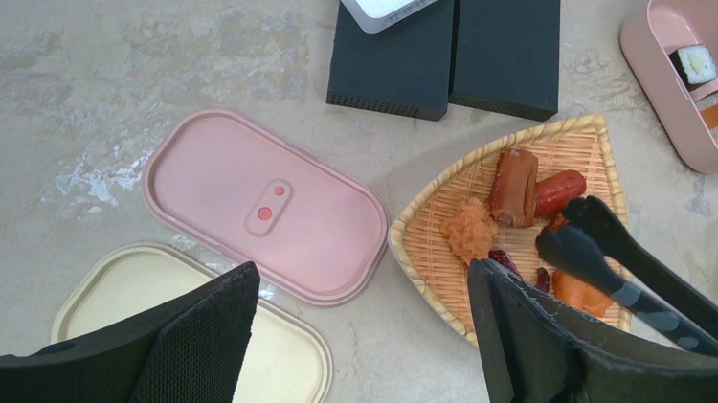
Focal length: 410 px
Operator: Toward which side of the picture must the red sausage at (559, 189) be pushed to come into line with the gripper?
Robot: Left
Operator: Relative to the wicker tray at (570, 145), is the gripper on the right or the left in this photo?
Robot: Left
